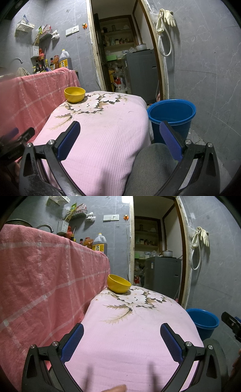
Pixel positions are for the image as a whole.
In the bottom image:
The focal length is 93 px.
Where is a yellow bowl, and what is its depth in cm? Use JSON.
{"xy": [118, 283], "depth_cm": 44.7}
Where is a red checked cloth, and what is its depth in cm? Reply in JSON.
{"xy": [45, 271], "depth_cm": 13.8}
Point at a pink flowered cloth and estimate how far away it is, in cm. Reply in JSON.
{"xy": [135, 331], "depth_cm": 22.3}
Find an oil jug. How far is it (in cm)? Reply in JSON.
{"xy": [99, 244], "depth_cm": 68.7}
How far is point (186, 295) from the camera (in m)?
0.945
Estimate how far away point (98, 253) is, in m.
0.476
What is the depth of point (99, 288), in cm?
51.9
